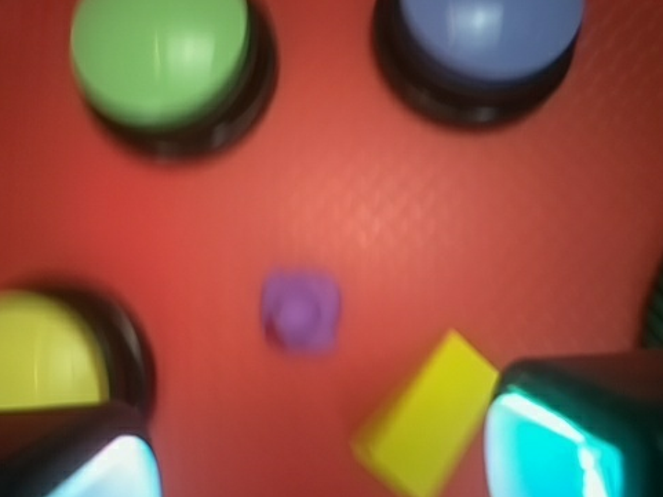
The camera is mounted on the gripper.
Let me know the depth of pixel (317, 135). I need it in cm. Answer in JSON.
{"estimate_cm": 19.9}
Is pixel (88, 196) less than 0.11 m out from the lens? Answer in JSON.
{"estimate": false}
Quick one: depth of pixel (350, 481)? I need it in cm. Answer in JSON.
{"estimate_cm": 18.3}
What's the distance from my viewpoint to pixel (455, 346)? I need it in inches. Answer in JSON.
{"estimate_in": 7.2}
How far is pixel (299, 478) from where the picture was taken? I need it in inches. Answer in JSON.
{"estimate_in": 7.2}
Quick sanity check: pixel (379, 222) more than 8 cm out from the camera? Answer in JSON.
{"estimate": true}
